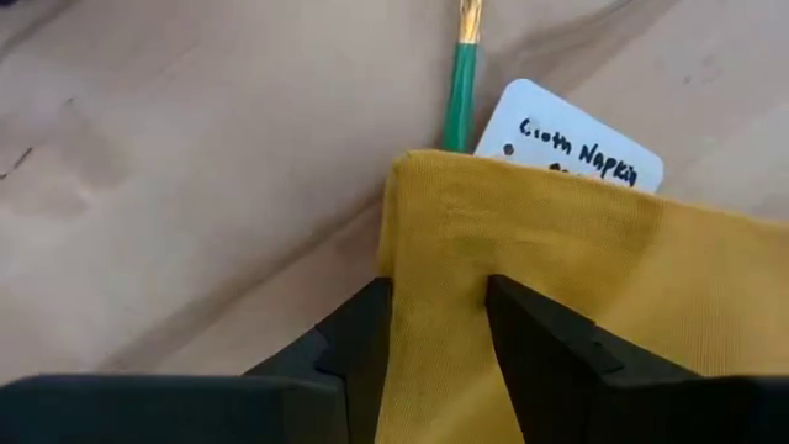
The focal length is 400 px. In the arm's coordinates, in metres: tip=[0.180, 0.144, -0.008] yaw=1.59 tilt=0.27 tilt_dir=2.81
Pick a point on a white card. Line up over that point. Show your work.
White card: at (570, 139)
Going straight down, the gripper lands at: (434, 295)
Offset right in the image ~ 0.034 m
Offset up in the image ~ 0.041 m
Image right, in the arm's axes = (cos(yaw), sin(yaw)) = (cos(1.59), sin(1.59)) = (-0.019, 1.000)
Image up, in the arm's axes = (-sin(yaw), cos(yaw)) = (-1.000, -0.019)
Move = offset right * image right + offset up * image up = 0.034 * (-0.019, 1.000) + 0.041 * (-1.000, -0.019) = (-0.042, 0.033) m
Target = tip + move = (0.180, 0.144) + (-0.042, 0.033) = (0.138, 0.177) m
Length of the move = sqrt((-0.042)**2 + 0.033**2) = 0.053 m
Lined up already (within 0.02 m)? 0.053 >= 0.02, so no
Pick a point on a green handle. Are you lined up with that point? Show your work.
Green handle: at (462, 75)
Going straight down, the gripper lands at: (434, 295)
Offset right in the image ~ 0.006 m
Offset up in the image ~ 0.057 m
Image right, in the arm's axes = (cos(yaw), sin(yaw)) = (cos(1.59), sin(1.59)) = (-0.019, 1.000)
Image up, in the arm's axes = (-sin(yaw), cos(yaw)) = (-1.000, -0.019)
Move = offset right * image right + offset up * image up = 0.006 * (-0.019, 1.000) + 0.057 * (-1.000, -0.019) = (-0.057, 0.005) m
Target = tip + move = (0.180, 0.144) + (-0.057, 0.005) = (0.123, 0.149) m
Length of the move = sqrt((-0.057)**2 + 0.005**2) = 0.057 m
Lined up (within 0.02 m)? 0.057 >= 0.02, so no
